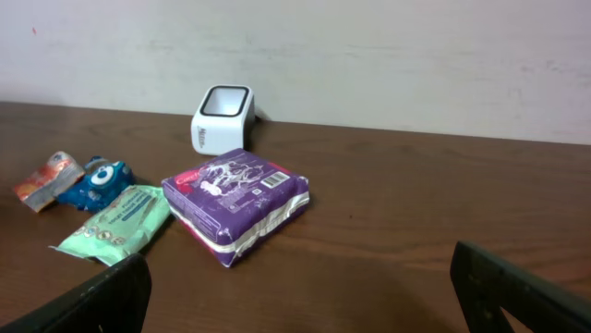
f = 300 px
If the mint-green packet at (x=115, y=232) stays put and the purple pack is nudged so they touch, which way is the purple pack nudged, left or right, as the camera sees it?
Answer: left
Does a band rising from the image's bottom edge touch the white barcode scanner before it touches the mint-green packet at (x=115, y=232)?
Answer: no
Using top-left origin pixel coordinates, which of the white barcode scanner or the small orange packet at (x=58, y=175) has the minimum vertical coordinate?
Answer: the white barcode scanner
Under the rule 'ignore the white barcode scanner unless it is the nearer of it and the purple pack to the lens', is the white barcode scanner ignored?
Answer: yes
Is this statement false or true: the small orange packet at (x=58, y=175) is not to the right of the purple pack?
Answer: true
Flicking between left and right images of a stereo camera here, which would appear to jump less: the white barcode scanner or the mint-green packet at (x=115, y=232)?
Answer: the white barcode scanner
